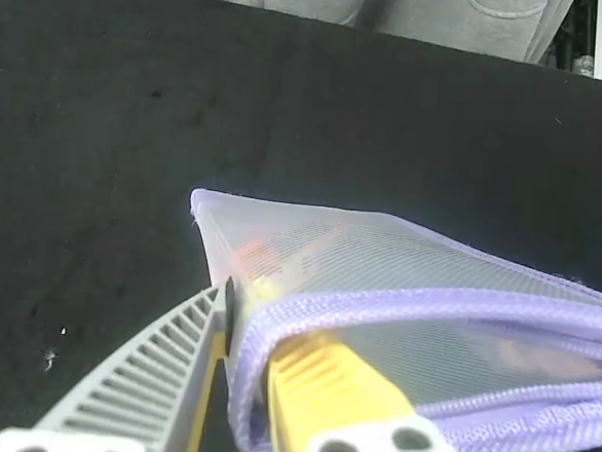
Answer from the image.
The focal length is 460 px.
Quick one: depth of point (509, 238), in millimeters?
330 mm
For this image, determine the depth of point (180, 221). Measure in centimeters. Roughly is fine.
33 cm
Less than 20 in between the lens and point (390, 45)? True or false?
true
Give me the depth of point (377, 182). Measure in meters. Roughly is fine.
0.34 m
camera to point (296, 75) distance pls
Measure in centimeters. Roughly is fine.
36 cm
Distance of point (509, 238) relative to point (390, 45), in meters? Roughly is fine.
0.18 m
